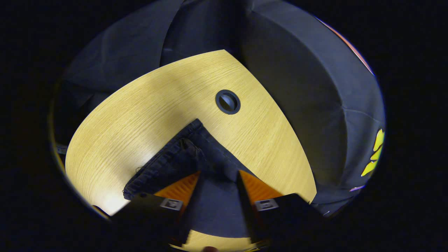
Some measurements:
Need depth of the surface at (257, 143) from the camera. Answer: about 25.6 cm
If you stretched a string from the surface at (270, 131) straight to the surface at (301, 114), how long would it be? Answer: about 16.5 cm
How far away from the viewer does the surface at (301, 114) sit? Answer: about 32.6 cm
